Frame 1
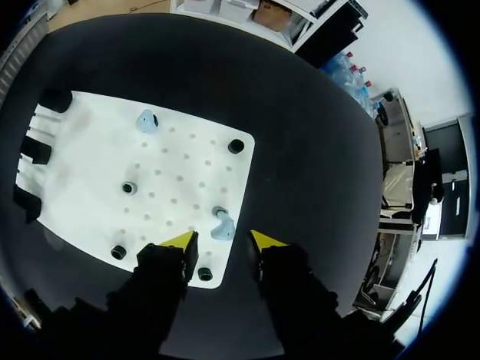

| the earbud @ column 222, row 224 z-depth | 4.4 inches |
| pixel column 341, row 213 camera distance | 8.3 inches |
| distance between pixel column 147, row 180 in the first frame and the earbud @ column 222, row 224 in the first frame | 2.9 inches |
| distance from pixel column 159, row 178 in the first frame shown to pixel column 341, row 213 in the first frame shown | 9.6 inches |
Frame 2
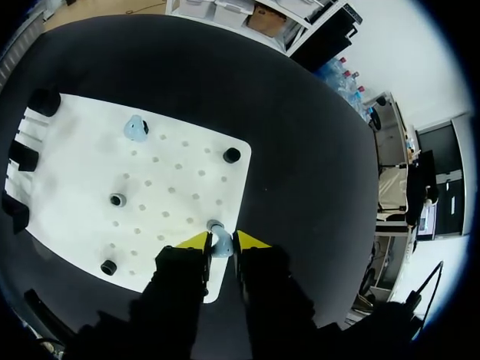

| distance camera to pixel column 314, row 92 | 8.5 inches |
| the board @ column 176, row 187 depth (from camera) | 4.8 inches |
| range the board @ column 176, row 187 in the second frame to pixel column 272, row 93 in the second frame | 6.1 inches |
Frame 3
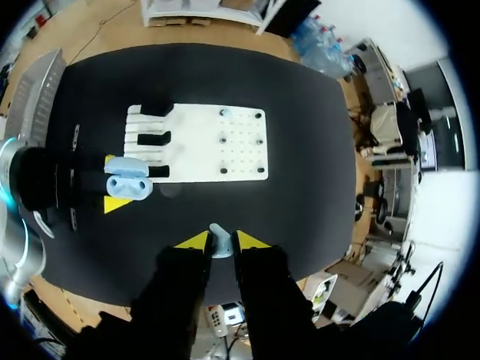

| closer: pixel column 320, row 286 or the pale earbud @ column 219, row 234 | the pale earbud @ column 219, row 234 |
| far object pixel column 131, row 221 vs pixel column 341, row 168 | pixel column 341, row 168 |
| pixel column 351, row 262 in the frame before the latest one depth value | 8.9 inches |
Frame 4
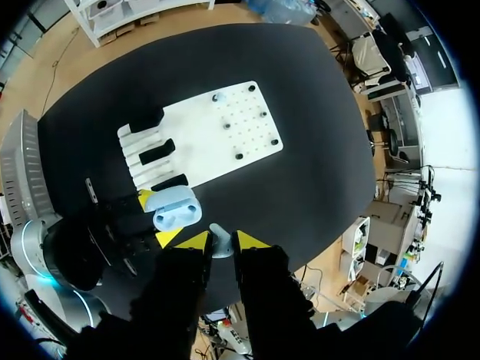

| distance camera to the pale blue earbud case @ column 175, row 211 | 5.4 inches |
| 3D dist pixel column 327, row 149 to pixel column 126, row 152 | 17.8 inches |
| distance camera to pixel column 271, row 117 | 12.4 inches |
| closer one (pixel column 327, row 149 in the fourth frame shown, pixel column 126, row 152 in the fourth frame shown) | pixel column 126, row 152 in the fourth frame shown |
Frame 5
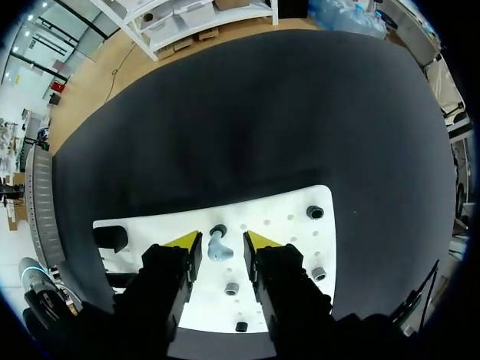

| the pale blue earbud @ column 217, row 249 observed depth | 3.8 inches |
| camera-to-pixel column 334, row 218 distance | 4.9 inches |
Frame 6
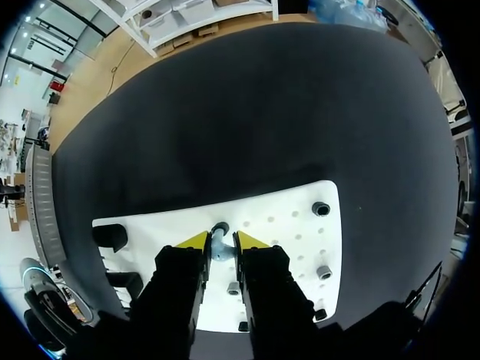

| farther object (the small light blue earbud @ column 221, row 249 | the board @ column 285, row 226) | the board |
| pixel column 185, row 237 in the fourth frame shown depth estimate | 11.5 inches |
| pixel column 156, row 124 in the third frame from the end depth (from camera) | 9.3 inches |
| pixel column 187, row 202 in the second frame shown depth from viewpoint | 4.9 inches |
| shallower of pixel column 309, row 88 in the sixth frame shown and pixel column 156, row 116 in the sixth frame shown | pixel column 309, row 88 in the sixth frame shown |
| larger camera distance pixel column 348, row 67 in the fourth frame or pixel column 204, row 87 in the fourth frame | pixel column 348, row 67 in the fourth frame |
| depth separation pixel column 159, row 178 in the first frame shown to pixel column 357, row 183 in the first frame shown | 4.3 inches |
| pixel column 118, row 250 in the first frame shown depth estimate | 3.9 inches |
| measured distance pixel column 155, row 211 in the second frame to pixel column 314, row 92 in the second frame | 10.6 inches |
